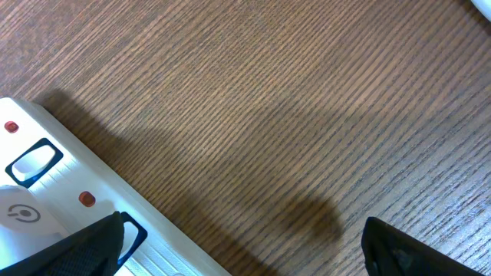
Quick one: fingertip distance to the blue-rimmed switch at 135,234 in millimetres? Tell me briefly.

47 mm from the fingertips.

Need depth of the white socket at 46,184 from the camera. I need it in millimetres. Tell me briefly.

It's 111 mm away.

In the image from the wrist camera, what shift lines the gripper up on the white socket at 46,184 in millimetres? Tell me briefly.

Shift it 89 mm left and 5 mm up.

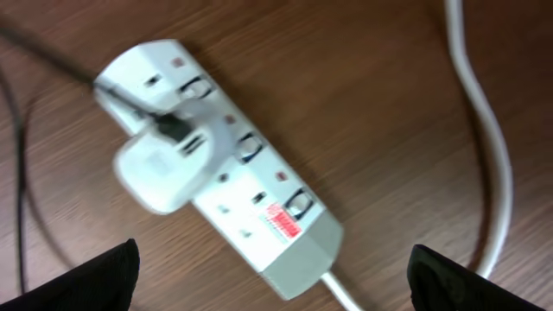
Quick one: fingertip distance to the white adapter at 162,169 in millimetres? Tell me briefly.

92 mm from the fingertips.

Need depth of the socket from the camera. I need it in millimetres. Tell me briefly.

It's 194 mm away.

